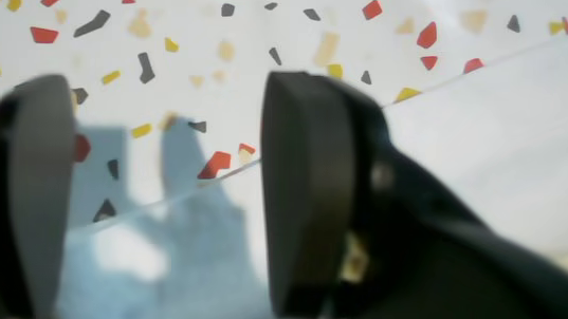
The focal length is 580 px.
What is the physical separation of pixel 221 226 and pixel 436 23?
0.129m

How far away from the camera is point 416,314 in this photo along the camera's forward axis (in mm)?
84

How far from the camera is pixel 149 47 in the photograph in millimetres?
263

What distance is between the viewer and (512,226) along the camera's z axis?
0.253 meters

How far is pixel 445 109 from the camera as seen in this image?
26.0 centimetres

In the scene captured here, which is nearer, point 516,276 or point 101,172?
point 516,276

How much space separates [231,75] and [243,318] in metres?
0.108

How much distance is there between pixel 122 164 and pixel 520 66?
0.177 meters

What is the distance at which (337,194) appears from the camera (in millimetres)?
87

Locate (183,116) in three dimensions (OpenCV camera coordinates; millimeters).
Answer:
(-46, -20, 258)

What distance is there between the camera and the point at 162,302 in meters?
0.247

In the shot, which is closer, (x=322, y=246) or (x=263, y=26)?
(x=322, y=246)

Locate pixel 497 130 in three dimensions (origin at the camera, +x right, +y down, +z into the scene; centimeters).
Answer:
(8.7, -1.2, 25.9)

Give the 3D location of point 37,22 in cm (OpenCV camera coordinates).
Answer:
(-12.0, -6.7, 26.4)

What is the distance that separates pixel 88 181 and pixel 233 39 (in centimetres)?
9.3

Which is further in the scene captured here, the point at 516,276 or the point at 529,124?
the point at 529,124

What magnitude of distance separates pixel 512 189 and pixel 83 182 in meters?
0.184

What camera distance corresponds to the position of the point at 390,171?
0.089m

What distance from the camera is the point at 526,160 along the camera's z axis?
25.7 centimetres

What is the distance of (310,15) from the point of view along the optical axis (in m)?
0.266
